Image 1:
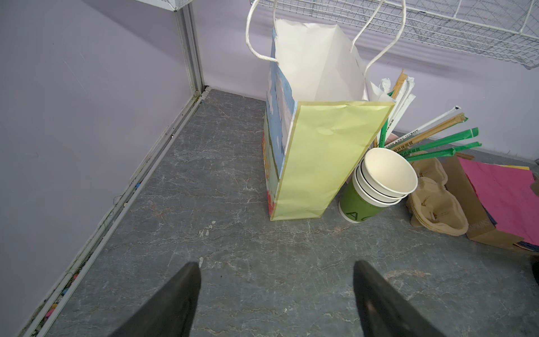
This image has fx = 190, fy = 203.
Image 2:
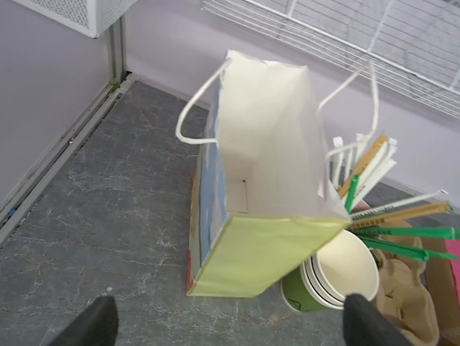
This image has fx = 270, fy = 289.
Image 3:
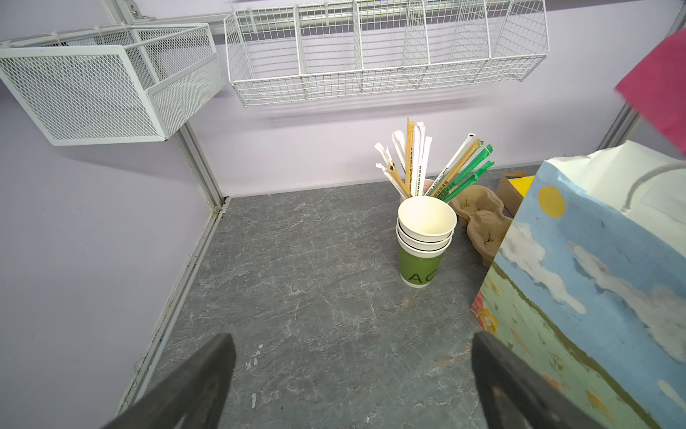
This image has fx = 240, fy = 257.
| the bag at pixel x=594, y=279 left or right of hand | Right. |
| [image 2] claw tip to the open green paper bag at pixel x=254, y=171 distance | 42.3 cm. |
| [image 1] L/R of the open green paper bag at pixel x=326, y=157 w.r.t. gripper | Right. |
